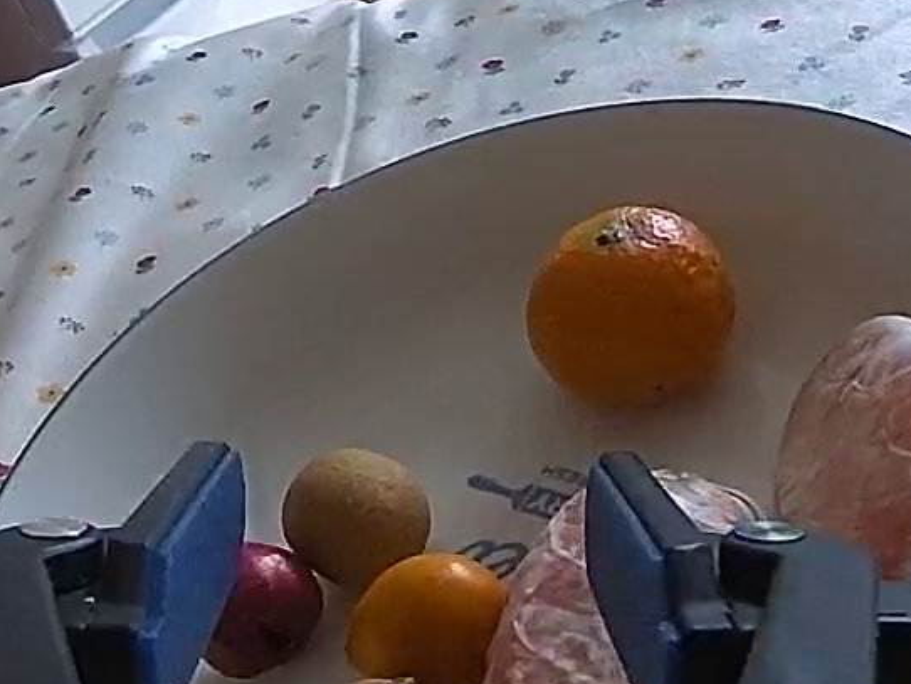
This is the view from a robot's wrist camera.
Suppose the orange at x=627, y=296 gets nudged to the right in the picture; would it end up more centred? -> No
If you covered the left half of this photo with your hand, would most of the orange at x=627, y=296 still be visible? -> Yes
